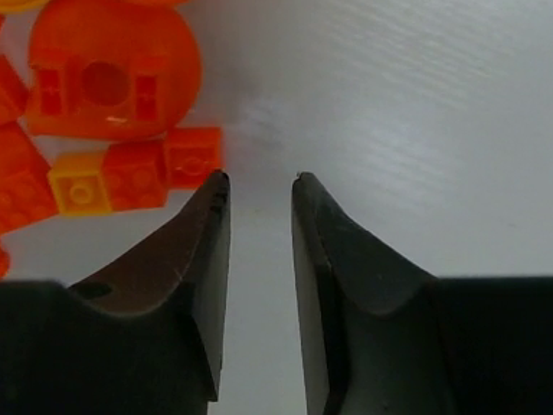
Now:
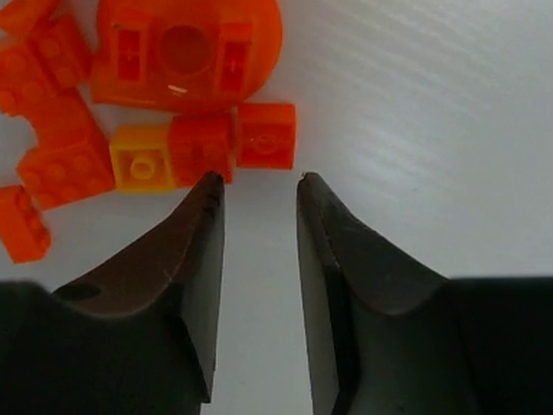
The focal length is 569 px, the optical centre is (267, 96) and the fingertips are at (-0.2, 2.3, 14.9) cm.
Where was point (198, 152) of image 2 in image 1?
[129, 176]
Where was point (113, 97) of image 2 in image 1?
[48, 129]
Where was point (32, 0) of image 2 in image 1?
out of view
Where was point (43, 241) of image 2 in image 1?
[2, 263]
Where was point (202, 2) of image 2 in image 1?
[117, 39]
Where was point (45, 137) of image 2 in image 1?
out of view
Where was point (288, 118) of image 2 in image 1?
[212, 141]
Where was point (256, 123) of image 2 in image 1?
[183, 147]
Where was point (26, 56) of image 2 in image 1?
out of view
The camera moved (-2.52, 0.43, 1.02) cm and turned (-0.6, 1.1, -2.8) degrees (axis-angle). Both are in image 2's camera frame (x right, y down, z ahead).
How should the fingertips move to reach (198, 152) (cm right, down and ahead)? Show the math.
Same point in image 1: (129, 176)
Lens distortion: small
Without the rotation = (129, 176) rotated by (0.6, -1.1, 2.8) degrees = (114, 163)
Parallax in x = 114 - 198 = -84 px
Pixels from centre = 114 - 267 = -153 px
Depth = (focal length * move right - pixels from centre * move ahead) / parallax = (569 * (-2.52) - (-153) * 1.02) / (-84) = (-1433.88 - (-156.06)) / (-84) = -1277.82 / (-84) = 15.2 cm
Right of the camera = (x - centre x) * depth / focal length = (198 - 267) * 15.2 / 569 = -1.8 cm
Down from the camera = (y - centre y) * depth / focal length = (152 - 96) * 15.2 / 569 = 1.5 cm
From the fingertips = (right, down, depth) - fingertips = (-1.8, 1.5, 15.2) - (-0.2, 2.3, 14.9) = (-1.6, -0.8, 0.3) cm
Would the fingertips close on that exact spot? maybe
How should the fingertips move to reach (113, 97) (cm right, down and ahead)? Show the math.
Same point in image 1: (48, 129)
Lens distortion: small
Without the rotation = (48, 129) rotated by (0.6, -1.1, 2.8) degrees = (34, 112)
Parallax in x = 34 - 113 = -79 px
Pixels from centre = 34 - 267 = -233 px
Depth = (focal length * move right - pixels from centre * move ahead) / parallax = (569 * (-2.52) - (-233) * 1.02) / (-79) = (-1433.88 - (-237.66)) / (-79) = -1196.22 / (-79) = 15.1 cm
Right of the camera = (x - centre x) * depth / focal length = (113 - 267) * 15.1 / 569 = -4.1 cm
Down from the camera = (y - centre y) * depth / focal length = (97 - 96) * 15.1 / 569 = 0.0 cm
From the fingertips = (right, down, depth) - fingertips = (-4.1, 0.0, 15.1) - (-0.2, 2.3, 14.9) = (-3.9, -2.3, 0.2) cm
Would the fingertips close on that exact spot? no
